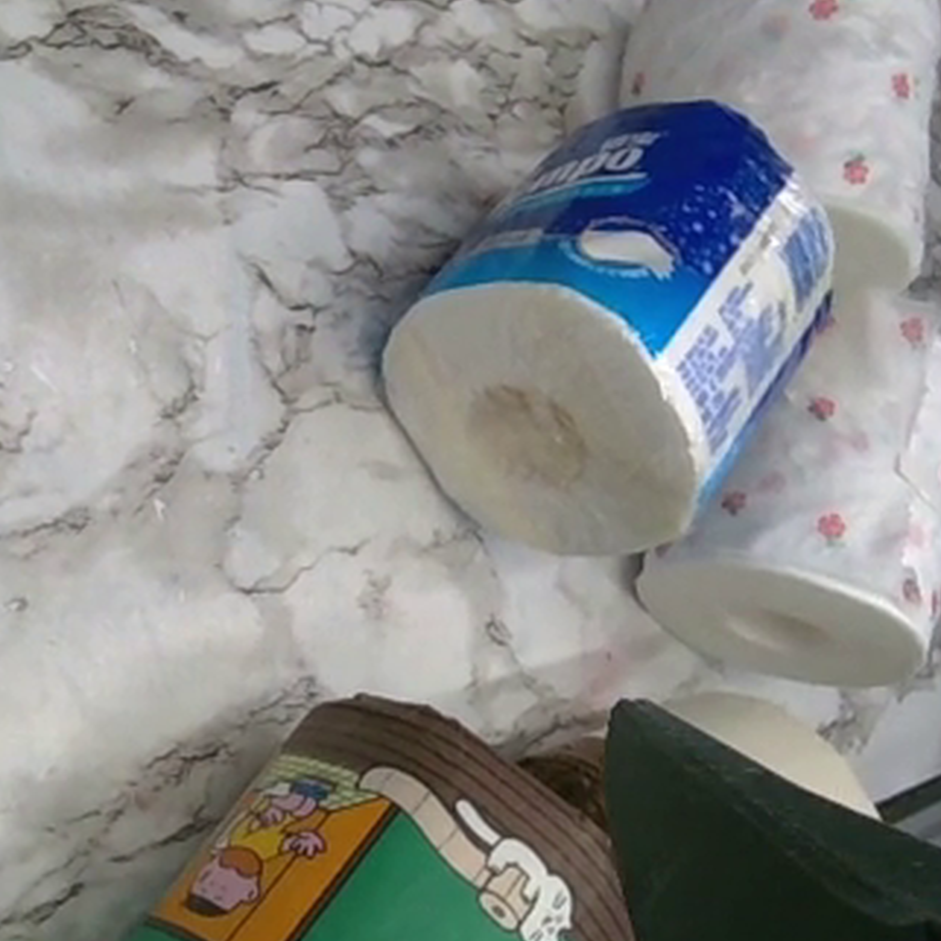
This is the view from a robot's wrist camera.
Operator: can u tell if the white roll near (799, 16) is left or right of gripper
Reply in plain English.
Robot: To bring the tool in line with the white roll near (799, 16), nudge it right.
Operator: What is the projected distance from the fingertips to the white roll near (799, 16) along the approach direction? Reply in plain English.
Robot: Along the tool axis, the white roll near (799, 16) sits beyond the tool tip by 32 centimeters.
